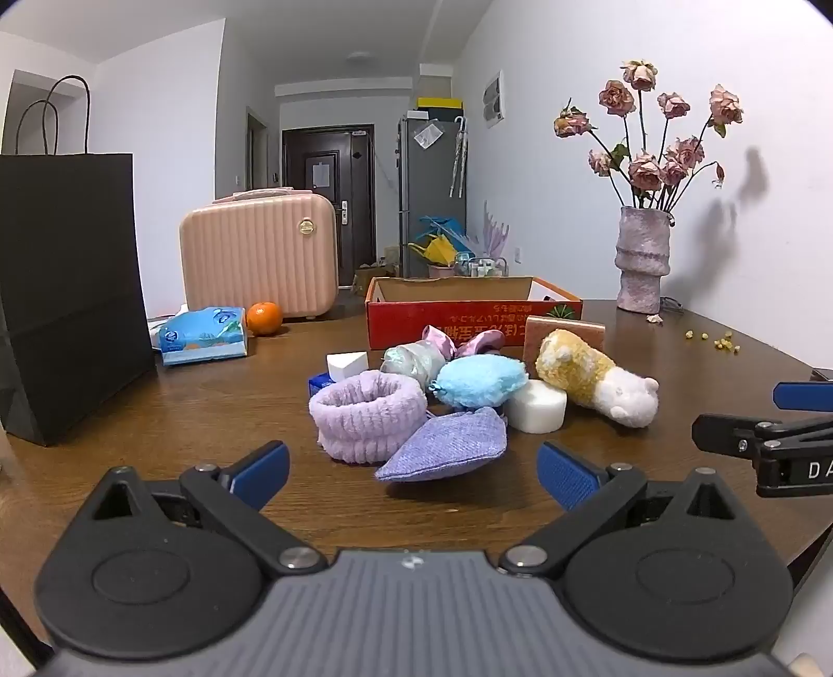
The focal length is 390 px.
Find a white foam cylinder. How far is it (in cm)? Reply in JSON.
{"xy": [536, 408], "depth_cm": 34.3}
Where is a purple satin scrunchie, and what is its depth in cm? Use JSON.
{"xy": [487, 341], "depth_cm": 43.9}
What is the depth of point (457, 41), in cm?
265.8
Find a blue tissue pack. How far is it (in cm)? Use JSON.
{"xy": [203, 335], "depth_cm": 50.8}
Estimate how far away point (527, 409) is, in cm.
34.6
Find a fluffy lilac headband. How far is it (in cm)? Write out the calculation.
Pixel: (365, 414)
Edges: (318, 438), (425, 397)
Size in pixels = sqrt((425 - 318)^2 + (438 - 397)^2) = 115 px
Physical size: about 9.5 cm
Depth = focal length * physical size / size in pixels = 390 * 9.5 / 115 = 32.2 cm
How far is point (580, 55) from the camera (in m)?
1.131
